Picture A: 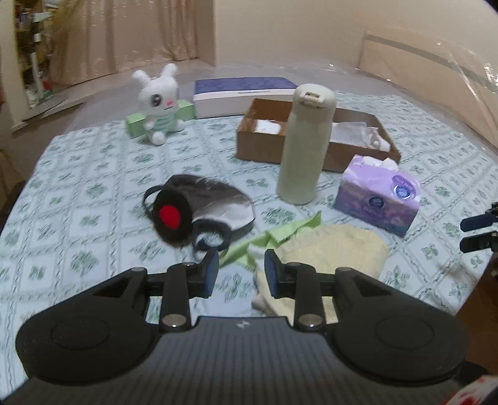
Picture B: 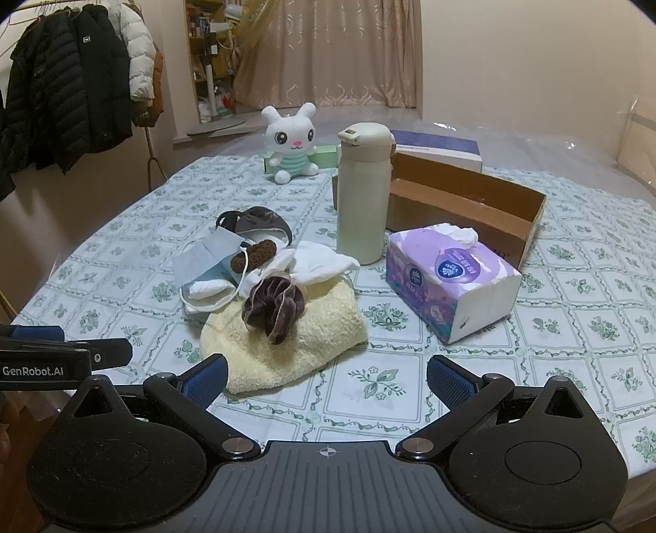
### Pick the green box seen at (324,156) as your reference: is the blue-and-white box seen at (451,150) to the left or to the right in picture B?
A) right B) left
A

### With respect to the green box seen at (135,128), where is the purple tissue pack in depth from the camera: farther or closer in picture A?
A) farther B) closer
B

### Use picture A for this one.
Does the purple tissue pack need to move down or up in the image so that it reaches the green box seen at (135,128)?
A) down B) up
B

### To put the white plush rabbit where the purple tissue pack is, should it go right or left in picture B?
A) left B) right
B

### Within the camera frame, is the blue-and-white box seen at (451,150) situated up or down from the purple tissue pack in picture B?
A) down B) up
B

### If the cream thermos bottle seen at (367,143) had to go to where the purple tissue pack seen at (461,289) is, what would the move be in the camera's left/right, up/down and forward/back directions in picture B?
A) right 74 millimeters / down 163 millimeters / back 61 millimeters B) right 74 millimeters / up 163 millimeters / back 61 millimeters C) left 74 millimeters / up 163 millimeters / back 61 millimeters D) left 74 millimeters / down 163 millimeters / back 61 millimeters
A

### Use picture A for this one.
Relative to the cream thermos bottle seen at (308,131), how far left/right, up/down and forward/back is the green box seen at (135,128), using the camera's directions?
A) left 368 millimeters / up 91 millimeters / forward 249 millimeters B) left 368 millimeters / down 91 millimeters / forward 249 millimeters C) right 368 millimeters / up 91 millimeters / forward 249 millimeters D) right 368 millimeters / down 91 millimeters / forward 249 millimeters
A

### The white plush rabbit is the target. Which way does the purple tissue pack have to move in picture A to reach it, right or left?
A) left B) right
A

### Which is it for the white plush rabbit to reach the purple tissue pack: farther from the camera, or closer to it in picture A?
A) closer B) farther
A

